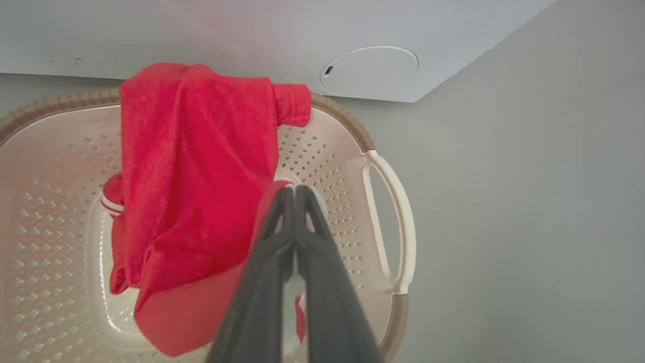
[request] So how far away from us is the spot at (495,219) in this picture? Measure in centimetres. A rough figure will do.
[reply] I'd estimate 48 cm.
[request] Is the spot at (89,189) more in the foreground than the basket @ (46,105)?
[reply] no
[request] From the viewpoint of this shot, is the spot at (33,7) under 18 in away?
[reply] yes
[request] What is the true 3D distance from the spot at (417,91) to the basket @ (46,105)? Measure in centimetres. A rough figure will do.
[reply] ~39 cm
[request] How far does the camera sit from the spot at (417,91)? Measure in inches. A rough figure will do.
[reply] Estimated at 16 in.
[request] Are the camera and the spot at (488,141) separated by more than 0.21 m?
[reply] yes
